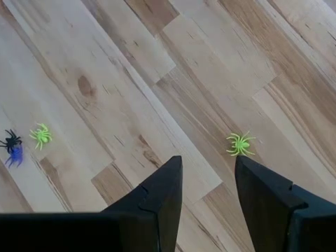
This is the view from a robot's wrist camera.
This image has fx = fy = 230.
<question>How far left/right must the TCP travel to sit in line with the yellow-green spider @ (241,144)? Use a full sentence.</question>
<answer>The sideways correction needed to align the end effector with the yellow-green spider @ (241,144) is 5.0 centimetres to the right.</answer>
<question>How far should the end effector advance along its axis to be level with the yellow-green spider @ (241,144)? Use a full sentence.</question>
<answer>The along-axis distance from the fingertips to the yellow-green spider @ (241,144) works out to 14.5 centimetres.</answer>
